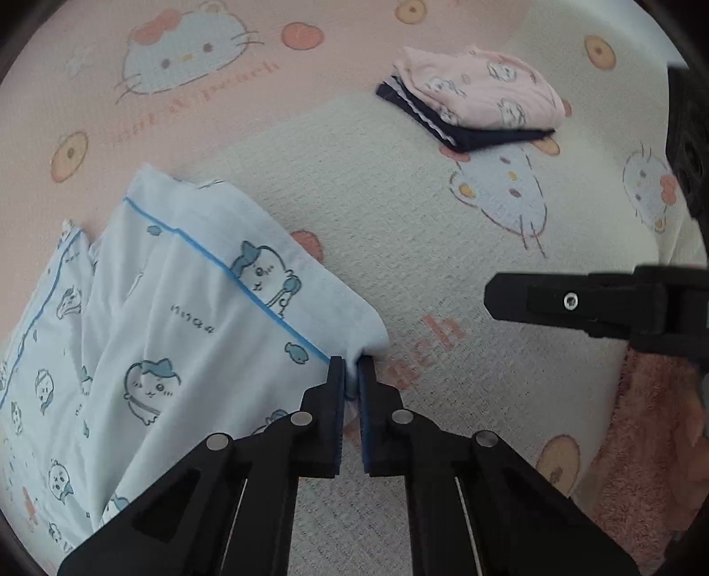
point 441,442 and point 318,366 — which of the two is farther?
point 318,366

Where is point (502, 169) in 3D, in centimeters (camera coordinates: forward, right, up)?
(21.0, 14.2, 11.6)

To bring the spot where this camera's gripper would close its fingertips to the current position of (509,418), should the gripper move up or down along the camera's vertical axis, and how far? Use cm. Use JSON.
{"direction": "down", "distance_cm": 4.0}

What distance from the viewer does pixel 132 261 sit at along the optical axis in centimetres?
15.0

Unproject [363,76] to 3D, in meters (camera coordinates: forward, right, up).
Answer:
(0.271, 0.015, 0.278)

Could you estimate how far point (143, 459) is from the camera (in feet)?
0.321

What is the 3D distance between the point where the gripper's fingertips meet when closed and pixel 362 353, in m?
0.008

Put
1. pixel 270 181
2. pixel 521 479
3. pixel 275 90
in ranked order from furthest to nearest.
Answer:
pixel 275 90, pixel 270 181, pixel 521 479

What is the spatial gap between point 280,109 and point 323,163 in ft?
0.364

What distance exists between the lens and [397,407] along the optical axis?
3.59 inches

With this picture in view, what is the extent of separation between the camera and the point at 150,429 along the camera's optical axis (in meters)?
0.111

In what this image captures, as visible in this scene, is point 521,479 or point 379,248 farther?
point 379,248

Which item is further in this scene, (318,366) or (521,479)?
(318,366)

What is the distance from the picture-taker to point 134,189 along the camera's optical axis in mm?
167

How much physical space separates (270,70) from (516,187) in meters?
0.340

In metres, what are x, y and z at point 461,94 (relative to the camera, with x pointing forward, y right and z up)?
(0.209, 0.114, 0.204)

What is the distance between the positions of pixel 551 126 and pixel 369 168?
264 millimetres

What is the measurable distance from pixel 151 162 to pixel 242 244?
0.642 feet

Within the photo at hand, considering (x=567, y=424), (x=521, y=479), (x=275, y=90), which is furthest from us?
(x=275, y=90)

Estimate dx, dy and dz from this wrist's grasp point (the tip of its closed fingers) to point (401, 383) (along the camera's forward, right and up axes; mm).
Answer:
(11, 28, -14)

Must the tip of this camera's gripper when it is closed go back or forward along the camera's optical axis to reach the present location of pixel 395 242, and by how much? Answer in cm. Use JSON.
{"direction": "forward", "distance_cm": 4.4}

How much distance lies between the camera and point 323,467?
6.8cm

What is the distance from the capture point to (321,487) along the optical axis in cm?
11.8

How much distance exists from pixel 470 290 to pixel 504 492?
0.433 ft

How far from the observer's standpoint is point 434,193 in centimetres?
19.2

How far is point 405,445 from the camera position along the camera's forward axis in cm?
7.4

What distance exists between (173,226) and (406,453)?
186mm
